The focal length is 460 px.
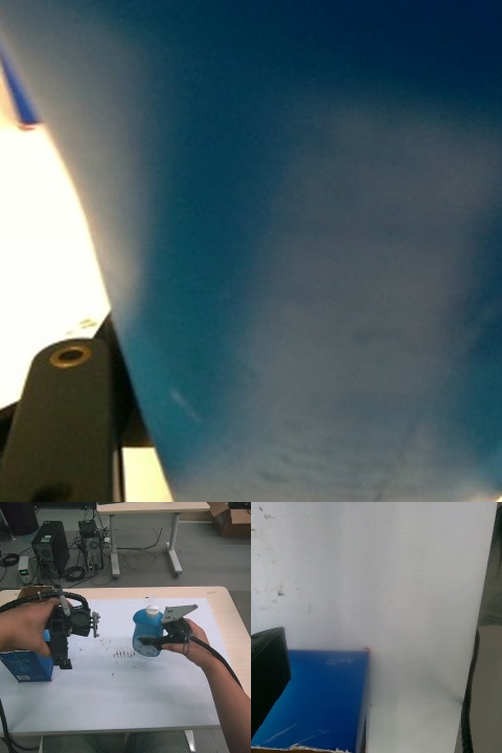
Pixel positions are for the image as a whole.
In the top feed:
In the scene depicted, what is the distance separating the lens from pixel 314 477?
74 millimetres

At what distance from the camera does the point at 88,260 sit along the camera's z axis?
0.260 meters

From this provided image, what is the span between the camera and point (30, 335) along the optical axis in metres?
0.227

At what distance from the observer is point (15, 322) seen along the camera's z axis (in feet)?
0.757

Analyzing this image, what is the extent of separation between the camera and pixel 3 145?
0.326 metres

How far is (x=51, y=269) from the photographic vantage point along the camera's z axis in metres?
0.255

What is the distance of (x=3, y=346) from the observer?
222mm

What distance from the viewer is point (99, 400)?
6.9 cm

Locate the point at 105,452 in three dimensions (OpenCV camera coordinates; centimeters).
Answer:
(-1.9, 2.7, 6.0)

